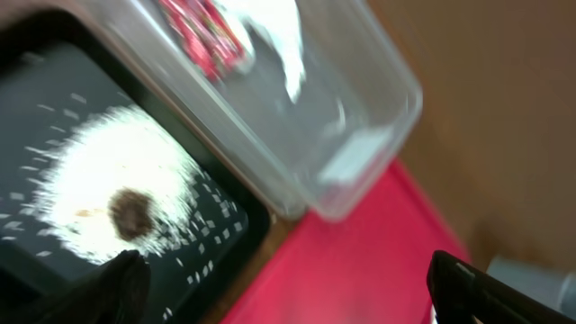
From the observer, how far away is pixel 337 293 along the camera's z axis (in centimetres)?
36.6

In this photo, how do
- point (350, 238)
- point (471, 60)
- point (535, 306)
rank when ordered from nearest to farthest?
point (535, 306) < point (350, 238) < point (471, 60)

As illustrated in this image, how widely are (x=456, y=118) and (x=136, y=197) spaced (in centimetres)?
49.7

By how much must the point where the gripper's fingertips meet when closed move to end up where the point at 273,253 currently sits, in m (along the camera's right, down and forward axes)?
(-0.017, 0.069, 0.239)

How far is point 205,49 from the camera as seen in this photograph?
0.301 metres

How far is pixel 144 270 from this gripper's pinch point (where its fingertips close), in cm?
4.7

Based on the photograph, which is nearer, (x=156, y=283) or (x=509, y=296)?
(x=509, y=296)

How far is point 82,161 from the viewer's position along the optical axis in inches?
10.11

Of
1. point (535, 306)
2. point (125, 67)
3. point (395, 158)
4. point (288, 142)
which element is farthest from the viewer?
point (395, 158)

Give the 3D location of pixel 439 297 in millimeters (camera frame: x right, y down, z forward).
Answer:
(46, 41, 88)

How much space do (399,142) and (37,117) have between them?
330 millimetres

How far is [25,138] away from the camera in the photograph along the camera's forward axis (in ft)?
0.792

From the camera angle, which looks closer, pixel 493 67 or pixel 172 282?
pixel 172 282

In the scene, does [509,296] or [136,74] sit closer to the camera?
[509,296]

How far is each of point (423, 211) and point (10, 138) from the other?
0.487 metres

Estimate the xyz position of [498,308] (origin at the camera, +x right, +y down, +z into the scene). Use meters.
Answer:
(0.046, 0.032, 0.063)

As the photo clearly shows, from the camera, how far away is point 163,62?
0.965 ft

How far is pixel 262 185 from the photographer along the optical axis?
330 millimetres

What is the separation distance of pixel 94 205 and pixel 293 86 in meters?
0.240

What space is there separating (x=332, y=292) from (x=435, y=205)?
0.750ft

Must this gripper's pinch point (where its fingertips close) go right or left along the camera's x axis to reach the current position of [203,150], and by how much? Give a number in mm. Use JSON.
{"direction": "left", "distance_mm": 85}

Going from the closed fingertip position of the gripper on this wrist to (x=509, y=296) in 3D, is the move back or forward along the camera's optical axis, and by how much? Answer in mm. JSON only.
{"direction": "back", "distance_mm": 32}

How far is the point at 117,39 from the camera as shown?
0.277 meters

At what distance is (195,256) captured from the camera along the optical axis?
294mm

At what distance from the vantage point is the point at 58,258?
0.243 m

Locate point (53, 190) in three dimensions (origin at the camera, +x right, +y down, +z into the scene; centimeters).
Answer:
(-20.0, 2.3, 24.6)

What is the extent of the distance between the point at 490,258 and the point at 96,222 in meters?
0.607
